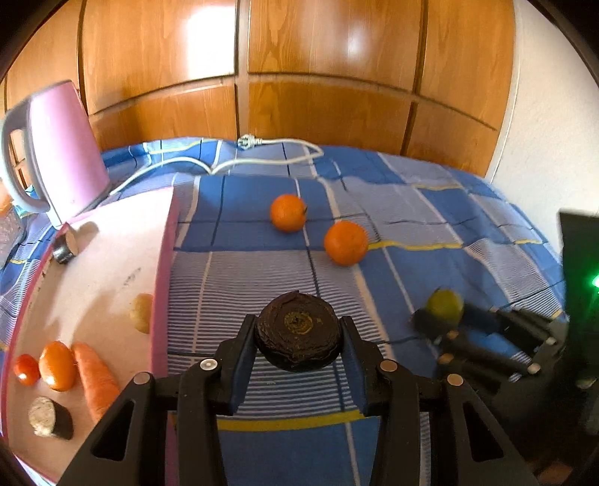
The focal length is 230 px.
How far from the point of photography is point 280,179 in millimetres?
300

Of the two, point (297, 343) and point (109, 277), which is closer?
point (297, 343)

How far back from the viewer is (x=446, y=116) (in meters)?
0.412

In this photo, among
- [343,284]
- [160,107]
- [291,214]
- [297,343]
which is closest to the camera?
[297,343]

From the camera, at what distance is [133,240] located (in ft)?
0.683

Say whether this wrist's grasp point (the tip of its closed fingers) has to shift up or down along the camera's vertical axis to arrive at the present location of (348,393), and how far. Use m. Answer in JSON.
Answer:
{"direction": "down", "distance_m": 0.049}

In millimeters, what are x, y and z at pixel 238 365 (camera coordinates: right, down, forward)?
(-22, 40, 78)

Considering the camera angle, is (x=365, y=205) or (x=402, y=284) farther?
(x=365, y=205)

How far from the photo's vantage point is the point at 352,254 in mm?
193

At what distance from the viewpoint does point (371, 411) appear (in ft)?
0.205

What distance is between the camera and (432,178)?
39.6 cm

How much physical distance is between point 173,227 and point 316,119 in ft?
1.222

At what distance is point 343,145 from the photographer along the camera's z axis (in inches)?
18.31

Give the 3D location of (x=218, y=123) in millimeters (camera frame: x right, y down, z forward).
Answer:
(-162, -281, 391)

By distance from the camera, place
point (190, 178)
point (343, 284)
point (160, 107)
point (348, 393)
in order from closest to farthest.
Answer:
point (348, 393)
point (343, 284)
point (190, 178)
point (160, 107)

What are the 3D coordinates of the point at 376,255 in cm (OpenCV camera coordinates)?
(8.0, -0.5, 22.2)

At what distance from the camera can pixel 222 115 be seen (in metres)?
0.381

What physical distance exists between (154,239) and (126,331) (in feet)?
0.361

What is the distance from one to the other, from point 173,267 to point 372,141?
489 mm

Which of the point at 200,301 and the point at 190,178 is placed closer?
the point at 200,301

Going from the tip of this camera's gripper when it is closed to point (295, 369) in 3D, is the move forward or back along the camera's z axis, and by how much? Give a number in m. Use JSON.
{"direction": "back", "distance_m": 0.033}

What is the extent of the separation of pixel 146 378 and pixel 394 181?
1.343ft

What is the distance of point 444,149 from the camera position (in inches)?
18.87

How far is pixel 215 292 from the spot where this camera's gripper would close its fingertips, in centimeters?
8.0

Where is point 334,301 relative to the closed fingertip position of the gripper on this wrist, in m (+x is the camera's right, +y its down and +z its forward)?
(0.029, -0.002, 0.048)

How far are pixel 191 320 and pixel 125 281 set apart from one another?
0.085 m

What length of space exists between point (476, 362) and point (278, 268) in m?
0.168
